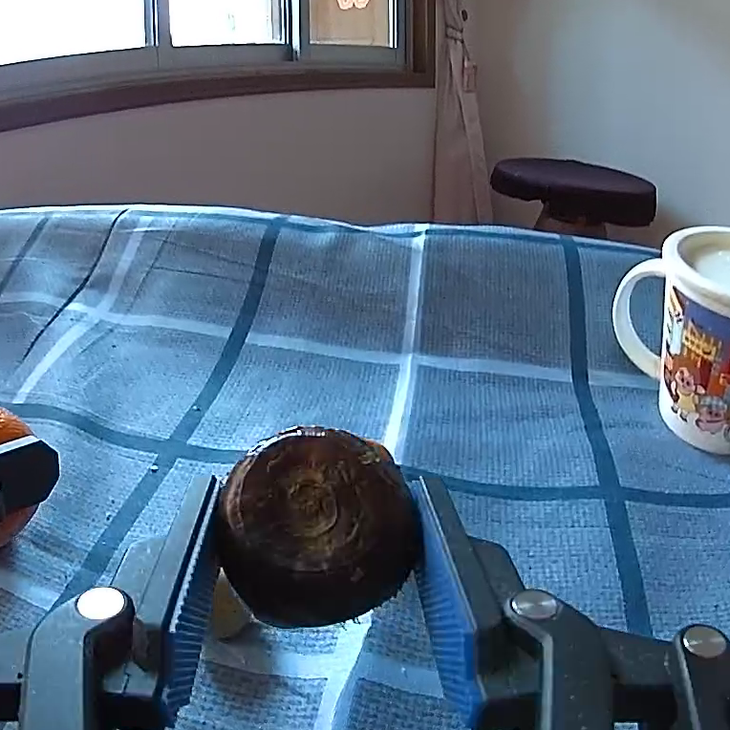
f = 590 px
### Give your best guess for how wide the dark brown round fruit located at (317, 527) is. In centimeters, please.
3.9 cm

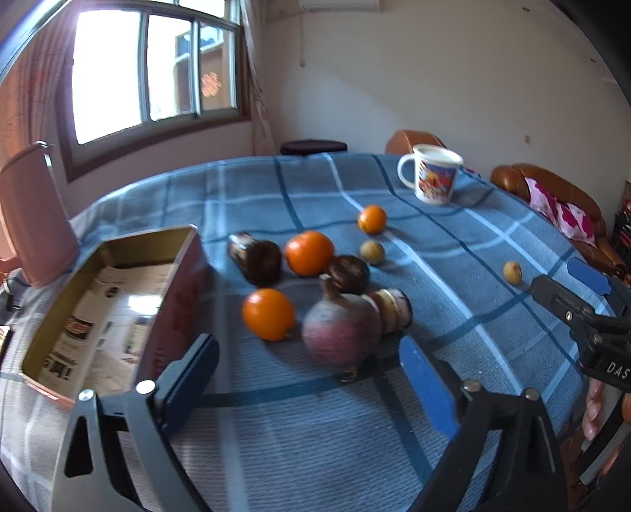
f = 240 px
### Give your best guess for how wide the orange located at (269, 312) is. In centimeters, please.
3.9 cm

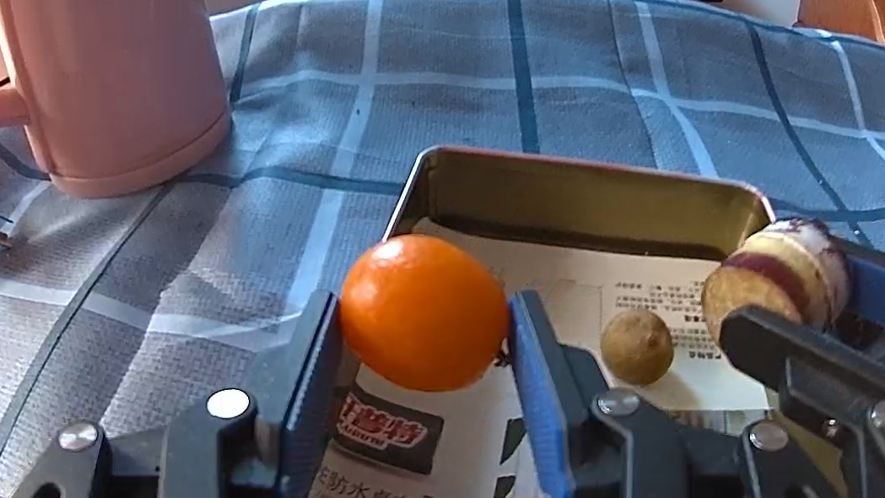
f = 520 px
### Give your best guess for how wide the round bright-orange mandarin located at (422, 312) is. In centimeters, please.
3.8 cm

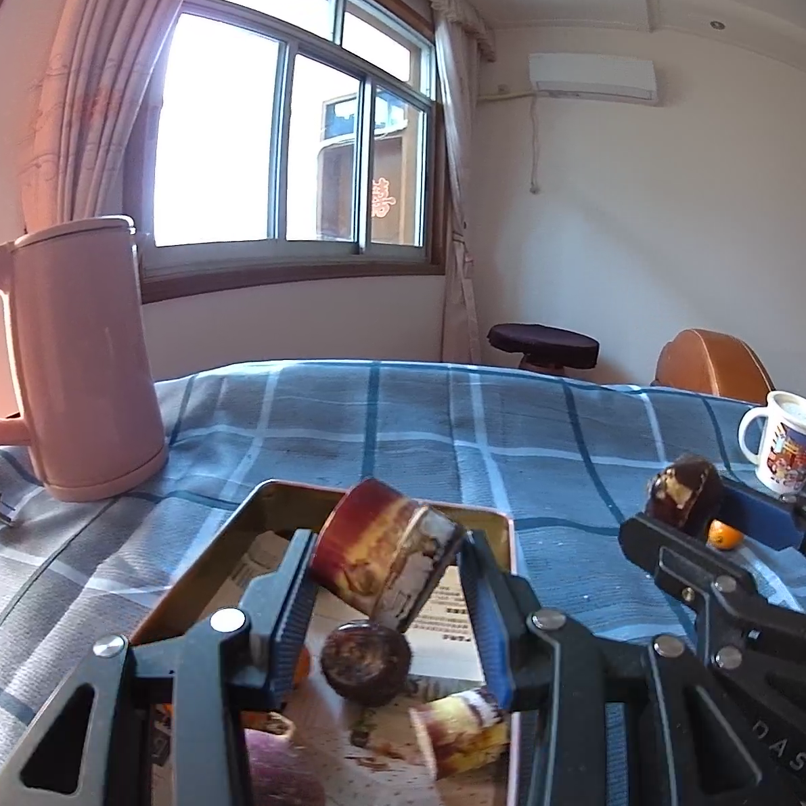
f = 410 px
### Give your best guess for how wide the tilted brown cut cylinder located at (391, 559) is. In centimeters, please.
3.1 cm

